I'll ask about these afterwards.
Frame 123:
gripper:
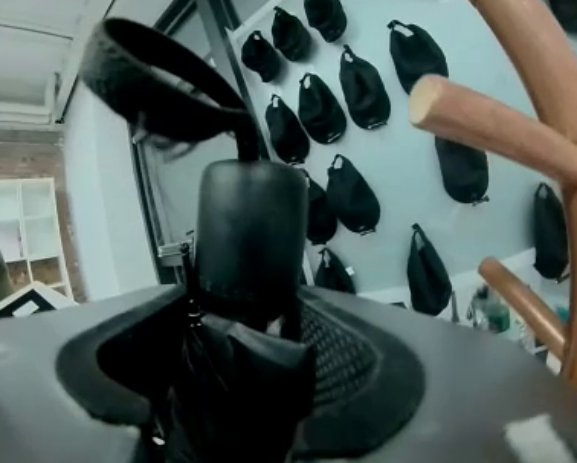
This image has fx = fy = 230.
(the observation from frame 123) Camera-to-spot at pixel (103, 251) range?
approx. 113.7 cm
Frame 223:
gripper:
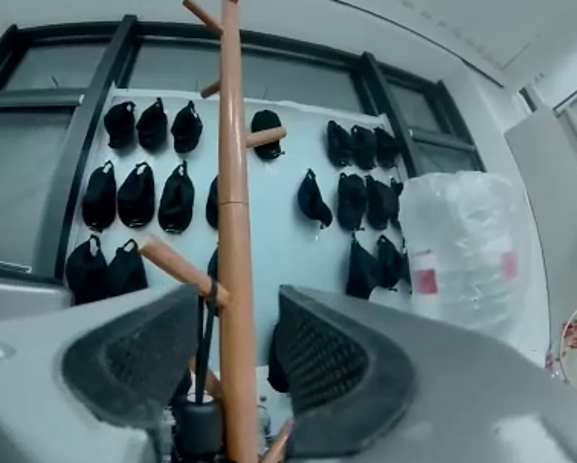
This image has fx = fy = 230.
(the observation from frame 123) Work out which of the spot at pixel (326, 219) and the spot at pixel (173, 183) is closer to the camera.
the spot at pixel (326, 219)
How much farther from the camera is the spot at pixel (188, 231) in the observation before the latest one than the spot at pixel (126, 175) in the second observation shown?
42.1 cm
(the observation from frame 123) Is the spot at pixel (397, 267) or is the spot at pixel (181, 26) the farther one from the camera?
the spot at pixel (181, 26)
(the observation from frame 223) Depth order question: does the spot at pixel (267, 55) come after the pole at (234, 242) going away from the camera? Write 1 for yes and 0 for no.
1
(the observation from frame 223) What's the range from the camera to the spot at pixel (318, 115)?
approx. 115.5 cm
